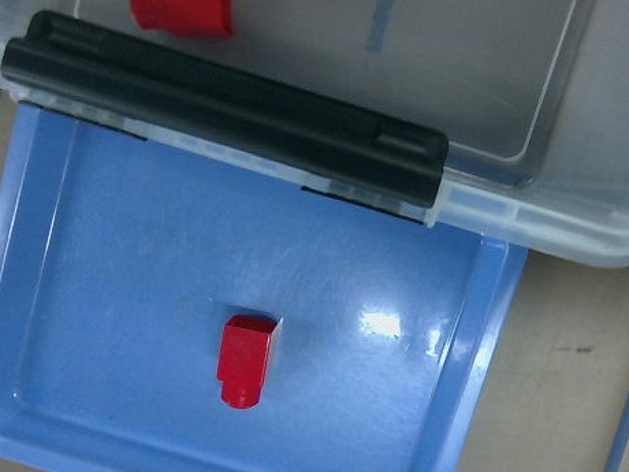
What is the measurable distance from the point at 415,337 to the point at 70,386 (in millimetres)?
242

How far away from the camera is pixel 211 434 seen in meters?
0.45

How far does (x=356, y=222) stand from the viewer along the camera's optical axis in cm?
42.7

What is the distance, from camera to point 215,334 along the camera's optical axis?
1.445ft

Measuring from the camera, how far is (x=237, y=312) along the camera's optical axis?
0.44 meters

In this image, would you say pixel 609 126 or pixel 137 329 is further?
pixel 137 329

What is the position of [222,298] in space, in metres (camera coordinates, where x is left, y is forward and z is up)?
(0.063, 0.438, -0.043)

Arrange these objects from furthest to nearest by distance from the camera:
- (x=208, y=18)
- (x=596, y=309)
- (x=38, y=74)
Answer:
(x=596, y=309), (x=208, y=18), (x=38, y=74)

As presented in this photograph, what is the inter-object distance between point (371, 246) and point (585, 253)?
7.43 inches

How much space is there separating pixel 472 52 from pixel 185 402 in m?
0.31

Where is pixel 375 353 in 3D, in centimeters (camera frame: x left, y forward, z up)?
(-4.2, 43.4, -8.2)

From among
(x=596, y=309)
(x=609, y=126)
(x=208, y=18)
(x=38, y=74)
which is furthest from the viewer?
(x=596, y=309)

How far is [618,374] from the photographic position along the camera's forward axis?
1.392 ft

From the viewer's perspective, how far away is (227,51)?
0.42 metres

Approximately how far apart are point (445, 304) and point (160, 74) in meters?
0.25

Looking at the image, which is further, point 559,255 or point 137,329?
point 137,329

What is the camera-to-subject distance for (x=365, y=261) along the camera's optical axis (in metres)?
0.43

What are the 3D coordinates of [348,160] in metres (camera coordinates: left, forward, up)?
(-0.013, 0.251, 0.030)

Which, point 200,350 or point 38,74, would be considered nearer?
point 38,74

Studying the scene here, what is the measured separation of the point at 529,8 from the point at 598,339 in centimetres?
22.6

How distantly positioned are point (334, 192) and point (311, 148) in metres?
0.02

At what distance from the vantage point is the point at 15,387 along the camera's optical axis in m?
0.45

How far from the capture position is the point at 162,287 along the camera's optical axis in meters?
0.44
